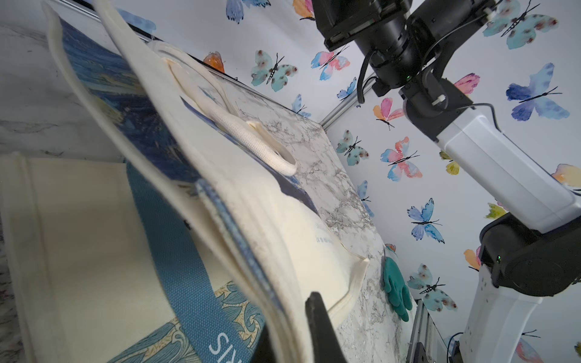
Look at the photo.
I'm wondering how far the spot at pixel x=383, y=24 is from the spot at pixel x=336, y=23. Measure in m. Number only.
0.051

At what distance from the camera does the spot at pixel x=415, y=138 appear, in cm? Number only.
70.2

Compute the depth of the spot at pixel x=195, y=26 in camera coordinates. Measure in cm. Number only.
40.8

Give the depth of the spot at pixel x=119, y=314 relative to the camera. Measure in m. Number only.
0.158

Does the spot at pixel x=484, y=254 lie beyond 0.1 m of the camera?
yes

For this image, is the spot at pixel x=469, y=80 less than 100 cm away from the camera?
yes

